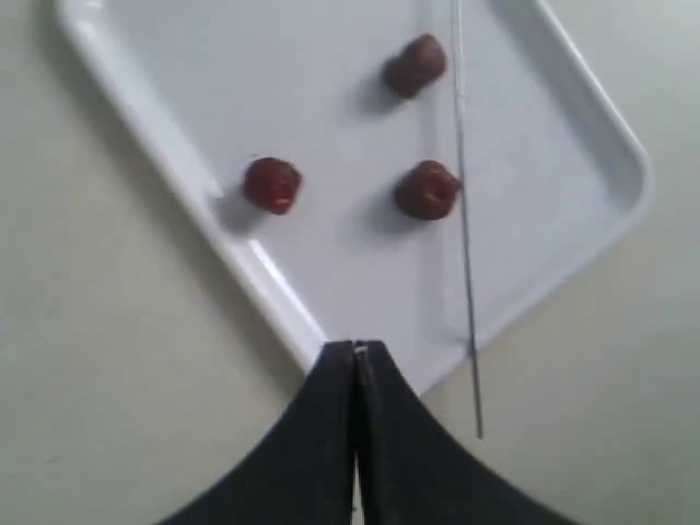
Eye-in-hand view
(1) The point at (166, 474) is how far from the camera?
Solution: around 24.7 cm
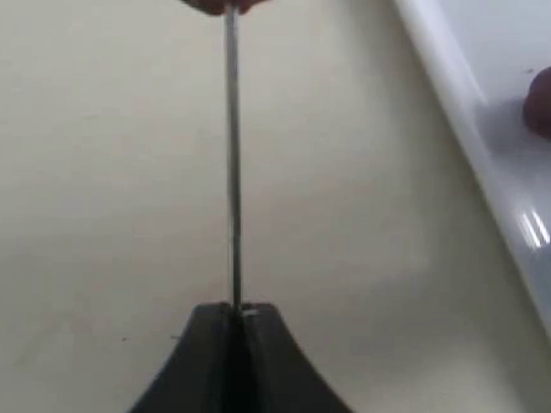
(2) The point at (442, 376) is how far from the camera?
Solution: around 21.2 cm
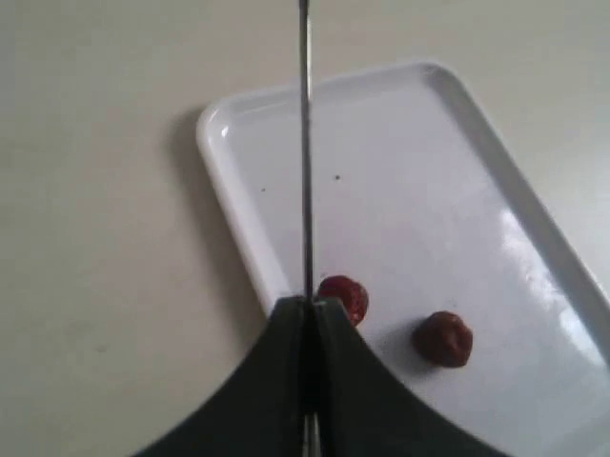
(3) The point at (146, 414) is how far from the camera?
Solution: around 20.9 cm
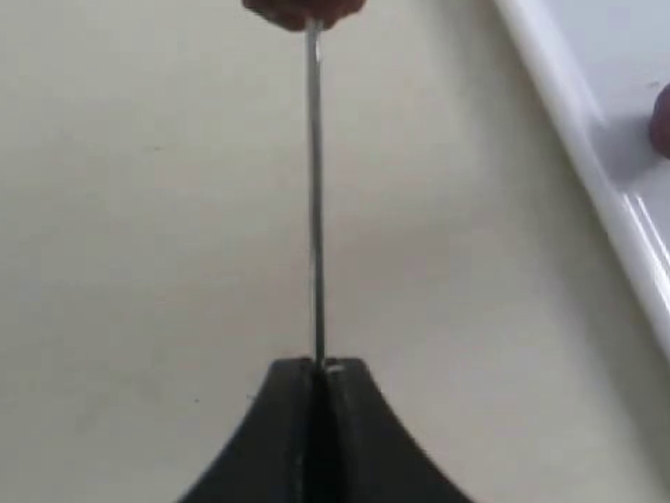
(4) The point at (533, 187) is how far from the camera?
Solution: around 22.3 cm
